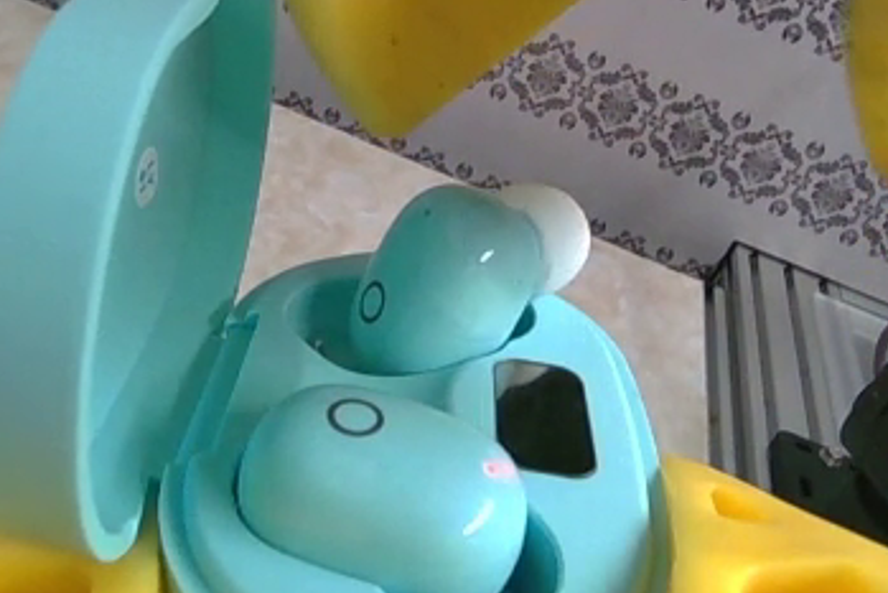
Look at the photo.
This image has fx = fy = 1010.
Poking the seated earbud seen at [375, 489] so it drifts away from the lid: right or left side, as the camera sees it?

left

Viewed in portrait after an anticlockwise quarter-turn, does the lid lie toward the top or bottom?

bottom

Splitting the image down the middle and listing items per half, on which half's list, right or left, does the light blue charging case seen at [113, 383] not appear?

right

